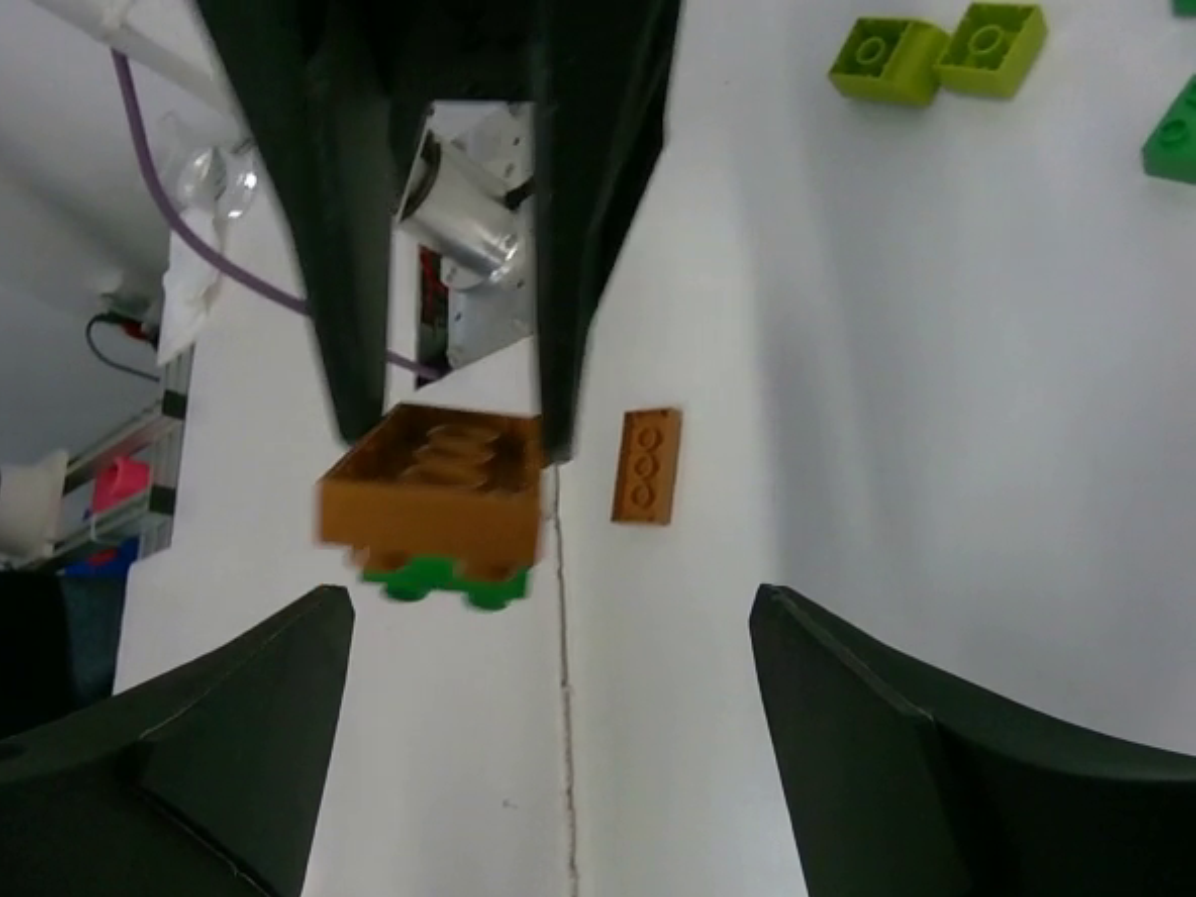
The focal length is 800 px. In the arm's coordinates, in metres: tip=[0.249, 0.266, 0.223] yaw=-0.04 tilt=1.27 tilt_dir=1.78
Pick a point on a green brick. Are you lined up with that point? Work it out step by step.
Green brick: at (887, 55)
Spot straight below the gripper: (923, 689)
Offset right in the image ≈ 0.036 m, after correcting for the viewing angle (in raw pixels, the point is left of the landing spot)
Offset up in the image ≈ 0.294 m
Image right, in the arm's axes = (cos(yaw), sin(yaw)) = (cos(-0.04), sin(-0.04)) = (0.999, -0.040)
Image up, in the arm's axes = (-sin(yaw), cos(yaw)) = (0.040, 0.999)
Move = offset right · image right + offset up · image up = 0.036 · (0.999, -0.040) + 0.294 · (0.040, 0.999) = (0.048, 0.292) m
Goal = tip + move = (0.249, 0.266) + (0.048, 0.292) = (0.297, 0.558) m
Length of the move = √(0.048² + 0.292²) = 0.296 m
Lined up (within 0.02 m)? 0.296 ≥ 0.02, so no
